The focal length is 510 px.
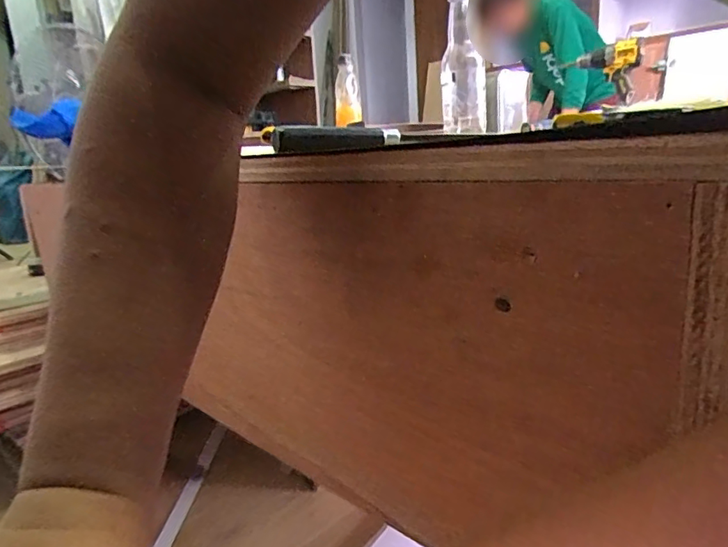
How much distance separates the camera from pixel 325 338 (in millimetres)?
353

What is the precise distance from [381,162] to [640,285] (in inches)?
5.86

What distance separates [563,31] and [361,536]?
85.19 inches

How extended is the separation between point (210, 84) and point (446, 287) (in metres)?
0.171

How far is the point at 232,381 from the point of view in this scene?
1.465ft

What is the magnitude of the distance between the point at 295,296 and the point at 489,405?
16.1cm

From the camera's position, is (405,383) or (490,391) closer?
(490,391)

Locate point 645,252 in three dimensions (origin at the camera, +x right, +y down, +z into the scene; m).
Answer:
(0.112, -0.008, 0.201)

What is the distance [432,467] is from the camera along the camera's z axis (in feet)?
1.009

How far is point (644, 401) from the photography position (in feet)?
0.701

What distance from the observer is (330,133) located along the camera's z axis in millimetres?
468

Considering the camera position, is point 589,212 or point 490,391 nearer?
point 589,212

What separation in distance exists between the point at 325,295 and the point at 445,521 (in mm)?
160

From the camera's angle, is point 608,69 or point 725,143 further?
point 608,69

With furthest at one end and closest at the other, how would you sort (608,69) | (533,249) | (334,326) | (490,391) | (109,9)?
(109,9), (608,69), (334,326), (490,391), (533,249)

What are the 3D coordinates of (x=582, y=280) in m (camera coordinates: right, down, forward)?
(0.095, 0.003, 0.220)

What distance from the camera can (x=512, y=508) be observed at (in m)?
0.267

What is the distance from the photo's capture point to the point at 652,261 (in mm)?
201

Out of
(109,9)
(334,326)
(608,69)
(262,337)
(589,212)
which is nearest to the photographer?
(589,212)

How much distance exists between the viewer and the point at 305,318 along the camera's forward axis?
36.5cm

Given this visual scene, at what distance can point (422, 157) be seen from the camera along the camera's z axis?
26.8 cm

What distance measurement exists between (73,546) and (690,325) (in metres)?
0.248

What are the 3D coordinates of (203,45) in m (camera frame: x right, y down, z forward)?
(-0.087, -0.123, 0.273)
